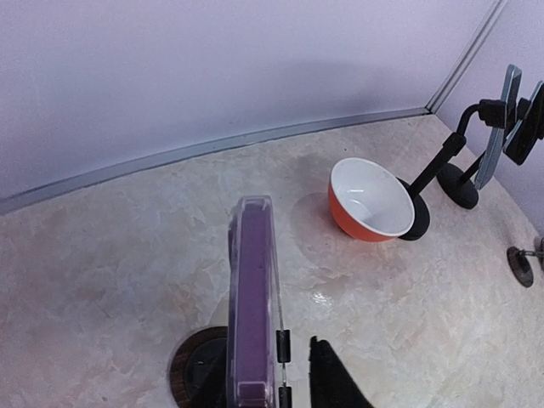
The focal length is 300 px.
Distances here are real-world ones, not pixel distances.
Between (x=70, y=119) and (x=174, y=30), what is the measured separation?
5.42 inches

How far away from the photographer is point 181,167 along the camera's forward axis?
35.0 centimetres

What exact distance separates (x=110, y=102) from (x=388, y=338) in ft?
1.272

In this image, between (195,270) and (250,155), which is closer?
(195,270)

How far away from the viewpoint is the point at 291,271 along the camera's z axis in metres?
0.309

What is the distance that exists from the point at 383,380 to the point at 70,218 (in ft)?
1.190

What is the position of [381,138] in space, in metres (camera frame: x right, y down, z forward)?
(0.210, -0.128, 0.548)

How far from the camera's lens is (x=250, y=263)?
72 mm

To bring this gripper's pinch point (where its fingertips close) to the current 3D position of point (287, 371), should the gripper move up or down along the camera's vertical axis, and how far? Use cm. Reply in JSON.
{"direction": "down", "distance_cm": 9.9}

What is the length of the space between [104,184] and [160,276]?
129 mm

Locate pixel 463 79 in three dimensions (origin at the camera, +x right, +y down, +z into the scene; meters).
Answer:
(0.559, -0.366, 0.705)

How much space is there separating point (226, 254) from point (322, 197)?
6.20 inches

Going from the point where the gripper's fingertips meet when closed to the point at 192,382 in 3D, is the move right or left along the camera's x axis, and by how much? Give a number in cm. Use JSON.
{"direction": "left", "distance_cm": 6.5}

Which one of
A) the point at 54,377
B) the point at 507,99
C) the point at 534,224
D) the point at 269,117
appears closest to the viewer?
the point at 54,377

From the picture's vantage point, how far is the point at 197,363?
0.215 metres

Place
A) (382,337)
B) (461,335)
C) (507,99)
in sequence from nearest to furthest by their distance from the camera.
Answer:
(507,99) < (382,337) < (461,335)

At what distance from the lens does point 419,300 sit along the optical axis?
0.334m

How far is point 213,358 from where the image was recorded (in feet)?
0.722

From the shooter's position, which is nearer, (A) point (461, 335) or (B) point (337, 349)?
(B) point (337, 349)

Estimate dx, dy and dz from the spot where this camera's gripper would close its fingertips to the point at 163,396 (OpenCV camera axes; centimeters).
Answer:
(-8.9, 10.4, 10.3)

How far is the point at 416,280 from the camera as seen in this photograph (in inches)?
13.87

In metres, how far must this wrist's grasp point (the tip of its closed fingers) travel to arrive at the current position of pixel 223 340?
0.159

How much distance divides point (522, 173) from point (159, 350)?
3.048ft

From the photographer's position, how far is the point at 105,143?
0.302m

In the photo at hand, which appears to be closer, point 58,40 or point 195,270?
point 58,40

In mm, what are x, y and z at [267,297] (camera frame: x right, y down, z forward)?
(-1, 22, 67)

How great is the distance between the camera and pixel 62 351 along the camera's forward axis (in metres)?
0.187
